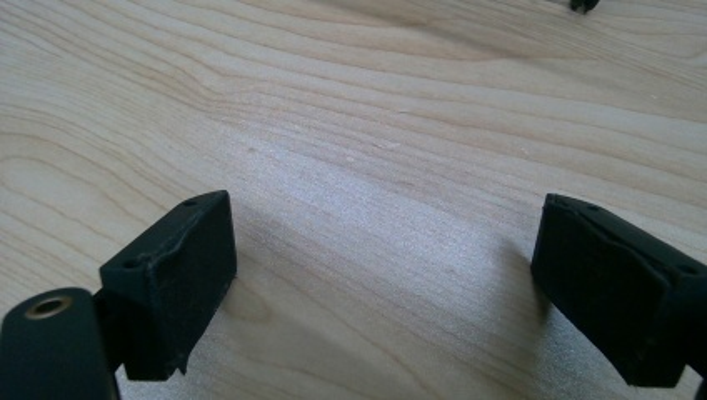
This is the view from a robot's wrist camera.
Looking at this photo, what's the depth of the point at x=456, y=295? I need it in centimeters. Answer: around 9.7 cm
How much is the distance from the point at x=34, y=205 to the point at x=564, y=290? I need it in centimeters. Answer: around 14.7 cm
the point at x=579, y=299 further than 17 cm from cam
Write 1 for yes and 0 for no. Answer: 0
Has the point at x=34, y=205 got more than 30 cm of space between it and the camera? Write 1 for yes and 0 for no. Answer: 0
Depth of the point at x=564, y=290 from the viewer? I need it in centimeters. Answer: around 7.9 cm
